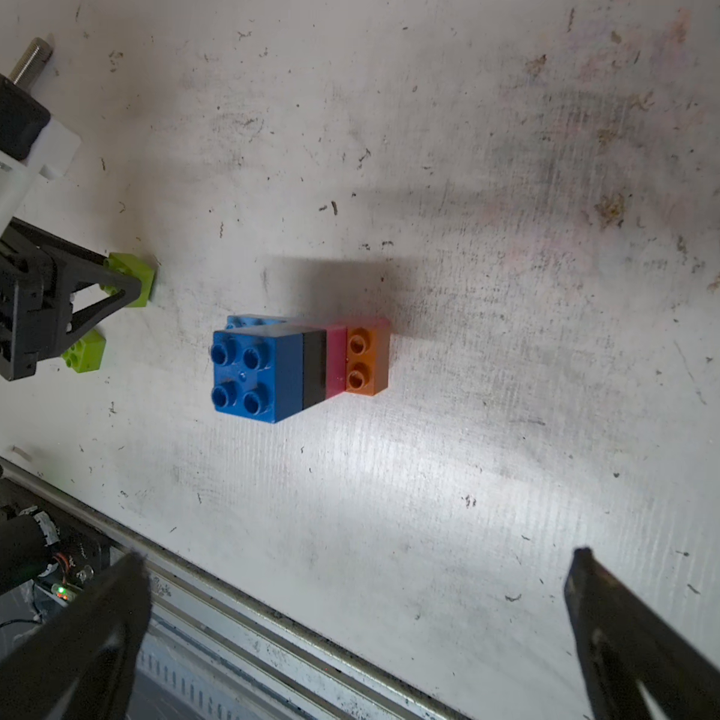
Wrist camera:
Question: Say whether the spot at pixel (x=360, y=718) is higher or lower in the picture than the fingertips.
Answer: lower

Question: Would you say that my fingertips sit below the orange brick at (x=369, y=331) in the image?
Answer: yes

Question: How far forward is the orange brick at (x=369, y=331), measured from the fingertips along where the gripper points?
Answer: 11.8 cm

